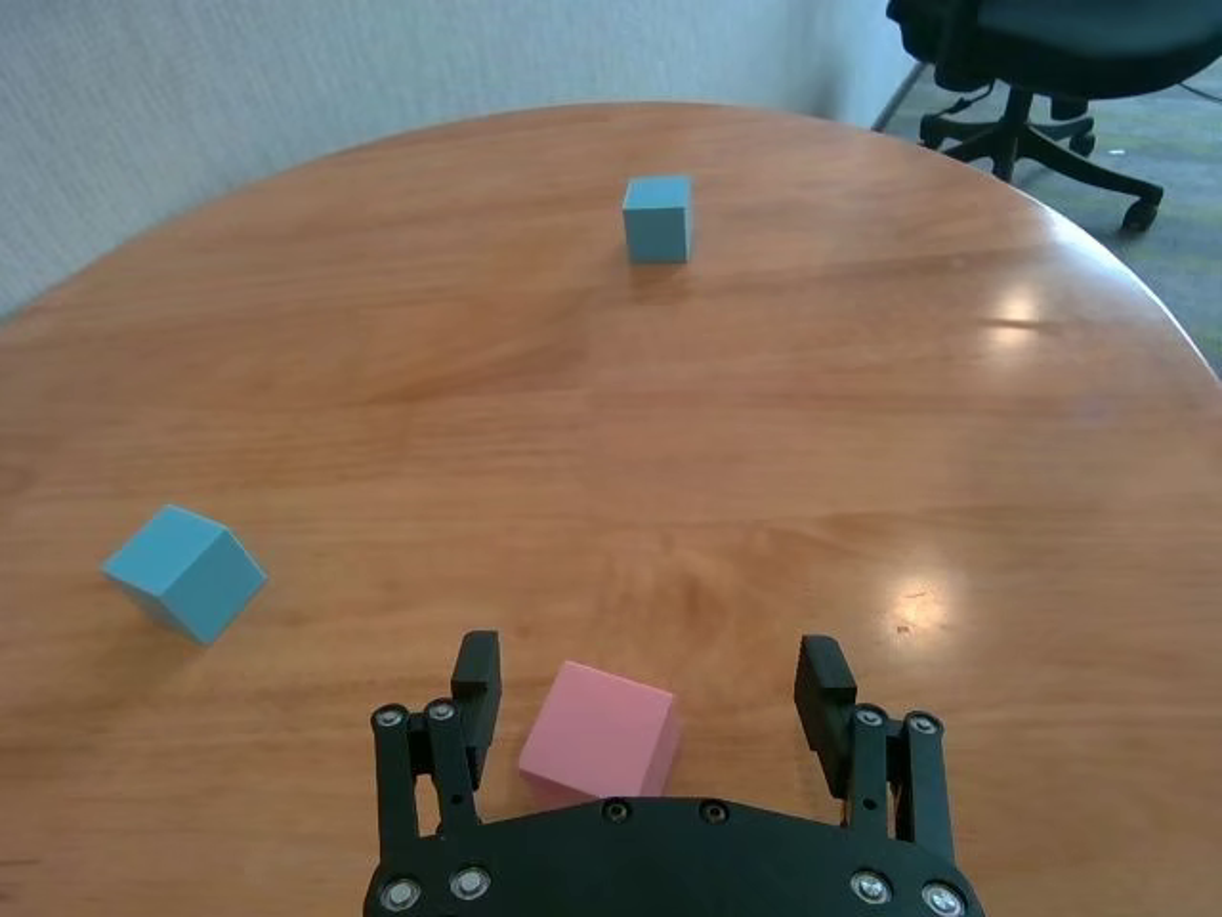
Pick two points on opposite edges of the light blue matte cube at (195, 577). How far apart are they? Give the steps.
Real span ≈ 4.1 cm
Endpoints: (142, 530), (236, 613)
Span in the image = sqrt((236 - 142)^2 + (613 - 530)^2) = 125 px
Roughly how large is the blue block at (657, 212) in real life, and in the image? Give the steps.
Real span ≈ 4.0 cm
Endpoints: (657, 176), (657, 260)
Span in the image = 260 - 176 = 84 px
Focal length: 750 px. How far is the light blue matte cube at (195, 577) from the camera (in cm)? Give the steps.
Distance = focal length * real span / span in the image = 750 * 4.1 / 125 = 24.6 cm
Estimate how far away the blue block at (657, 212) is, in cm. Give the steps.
Distance = focal length * real span / span in the image = 750 * 4.0 / 84 = 35.7 cm
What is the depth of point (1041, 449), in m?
0.259
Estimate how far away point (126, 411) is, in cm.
34.6
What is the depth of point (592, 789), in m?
0.168
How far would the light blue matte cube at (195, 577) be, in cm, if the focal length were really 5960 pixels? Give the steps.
Distance = focal length * real span / span in the image = 5960 * 4.1 / 125 = 195.5 cm
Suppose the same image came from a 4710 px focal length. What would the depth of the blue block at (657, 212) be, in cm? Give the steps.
Distance = focal length * real span / span in the image = 4710 * 4.0 / 84 = 224.3 cm
